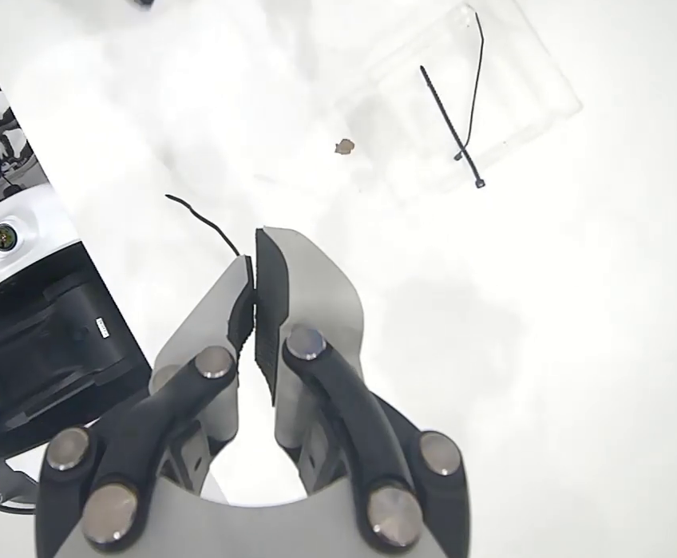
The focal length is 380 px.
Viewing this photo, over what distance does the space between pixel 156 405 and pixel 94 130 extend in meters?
0.32

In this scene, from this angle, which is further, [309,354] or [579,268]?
[579,268]

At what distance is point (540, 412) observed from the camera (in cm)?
32.9

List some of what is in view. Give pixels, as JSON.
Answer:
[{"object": "clear plastic sheet", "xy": [534, 77]}, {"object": "thin black zip tie", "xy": [204, 219]}]

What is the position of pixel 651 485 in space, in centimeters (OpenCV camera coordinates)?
(23.6, 15.7, 33.9)

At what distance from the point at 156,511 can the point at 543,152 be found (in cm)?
30.6

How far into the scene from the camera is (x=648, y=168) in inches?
11.20

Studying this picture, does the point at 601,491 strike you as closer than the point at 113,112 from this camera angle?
No

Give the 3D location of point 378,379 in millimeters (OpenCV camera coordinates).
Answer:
(28, 82, 329)

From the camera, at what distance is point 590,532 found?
0.35m

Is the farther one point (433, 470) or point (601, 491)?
point (601, 491)

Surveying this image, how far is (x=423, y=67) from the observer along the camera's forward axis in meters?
0.27

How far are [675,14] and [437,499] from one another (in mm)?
351

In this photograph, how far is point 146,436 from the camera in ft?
0.21

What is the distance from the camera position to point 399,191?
29.4 cm

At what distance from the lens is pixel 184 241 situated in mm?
309

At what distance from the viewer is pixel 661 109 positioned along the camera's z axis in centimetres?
27.5

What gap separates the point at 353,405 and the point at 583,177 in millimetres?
284
